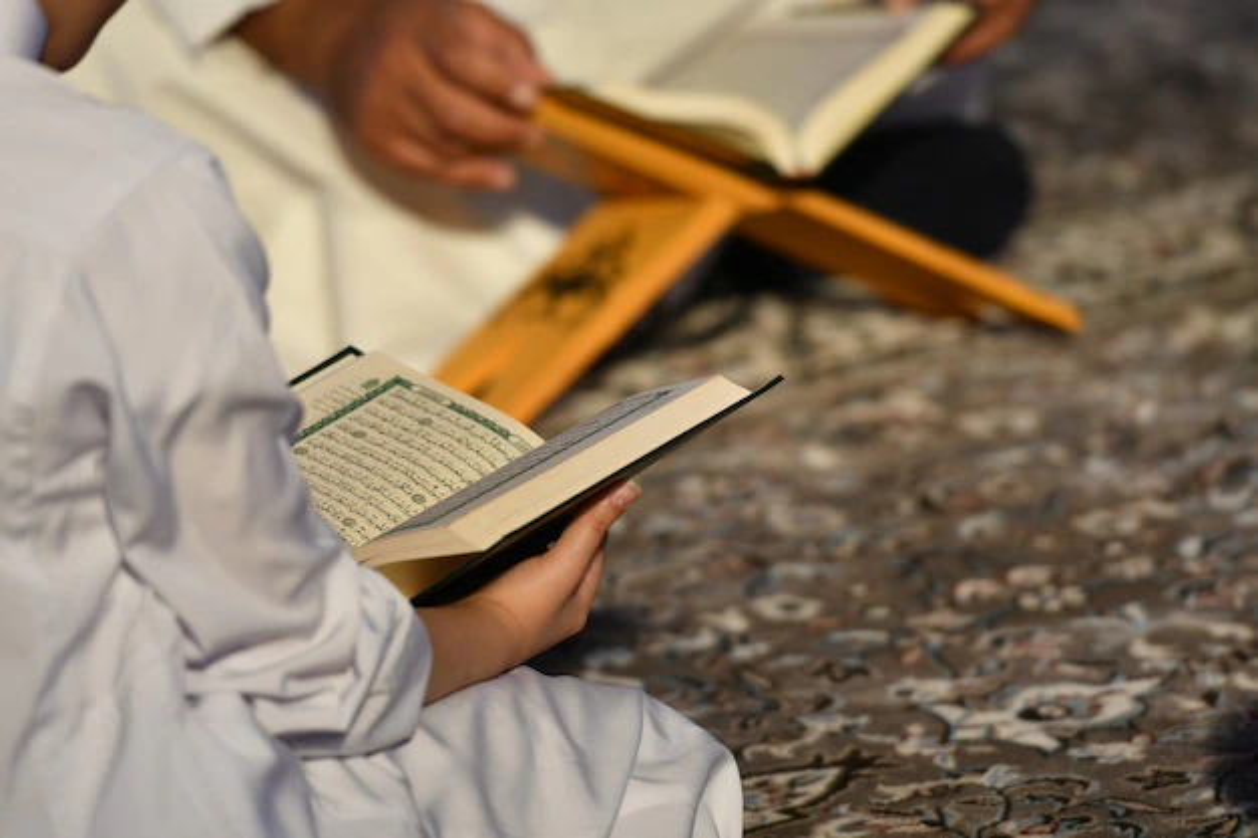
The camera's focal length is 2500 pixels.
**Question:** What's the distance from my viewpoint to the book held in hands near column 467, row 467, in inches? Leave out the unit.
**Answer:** 47.5

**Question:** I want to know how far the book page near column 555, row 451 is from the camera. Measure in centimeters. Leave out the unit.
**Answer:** 116.0

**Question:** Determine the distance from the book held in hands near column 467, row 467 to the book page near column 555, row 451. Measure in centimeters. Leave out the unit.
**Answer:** 6.4

